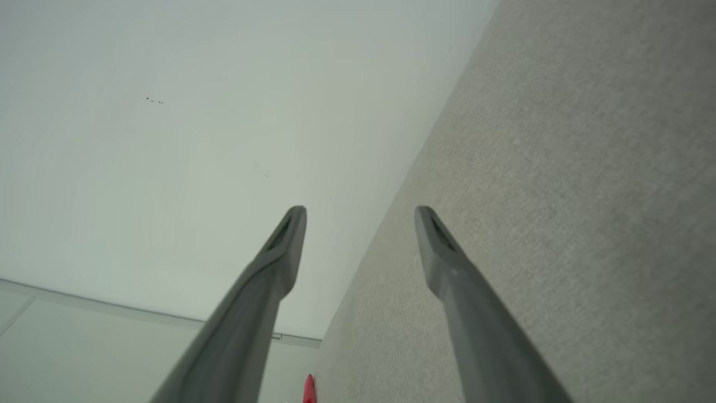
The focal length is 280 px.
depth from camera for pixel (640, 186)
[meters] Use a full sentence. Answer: The depth of pixel (640, 186) is 0.13m.
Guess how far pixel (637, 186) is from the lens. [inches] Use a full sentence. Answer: The distance from the camera to pixel (637, 186) is 5in.
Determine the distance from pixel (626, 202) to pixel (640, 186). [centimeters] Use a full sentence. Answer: Pixel (626, 202) and pixel (640, 186) are 1cm apart.
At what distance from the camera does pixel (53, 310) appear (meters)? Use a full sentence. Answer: The distance from the camera to pixel (53, 310) is 0.84m.
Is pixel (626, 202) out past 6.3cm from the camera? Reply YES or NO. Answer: YES.
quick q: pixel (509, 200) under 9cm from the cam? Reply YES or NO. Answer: NO.
